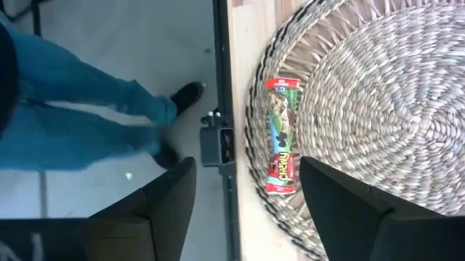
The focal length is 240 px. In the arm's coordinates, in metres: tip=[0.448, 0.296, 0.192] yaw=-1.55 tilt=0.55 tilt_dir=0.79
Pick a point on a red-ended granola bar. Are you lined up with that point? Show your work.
Red-ended granola bar: at (282, 135)
Going straight down, the gripper lands at: (302, 148)
Gap right in the picture: about -0.018 m
Gap up in the picture: about 0.015 m
Picture right, in the arm's axes = (cos(yaw), sin(yaw)) = (cos(-1.55), sin(-1.55)) = (0.021, -1.000)
Picture up, in the arm's axes = (-sin(yaw), cos(yaw)) = (1.000, 0.021)
Move = gap right * picture right + gap up * picture up = -0.018 * (0.021, -1.000) + 0.015 * (1.000, 0.021) = (0.015, 0.018) m
New position = tip + move = (0.448, 0.296) + (0.015, 0.018) = (0.463, 0.314) m
Length of the move = sqrt(0.015^2 + 0.018^2) = 0.023 m
Lined up (within 0.02 m)? 0.023 >= 0.02, so no
